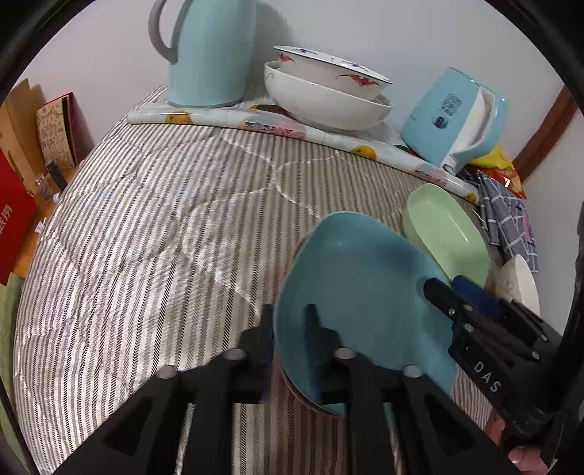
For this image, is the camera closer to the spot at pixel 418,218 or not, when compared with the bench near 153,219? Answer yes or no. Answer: no
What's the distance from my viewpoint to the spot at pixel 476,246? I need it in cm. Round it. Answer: approximately 23 cm
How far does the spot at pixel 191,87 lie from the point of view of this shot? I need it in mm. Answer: approximately 223 mm
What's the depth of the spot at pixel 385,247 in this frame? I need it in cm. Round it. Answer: approximately 17 cm
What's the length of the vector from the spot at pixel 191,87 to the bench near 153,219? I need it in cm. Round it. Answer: approximately 21 cm
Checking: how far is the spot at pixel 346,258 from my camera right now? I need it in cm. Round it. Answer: approximately 16 cm
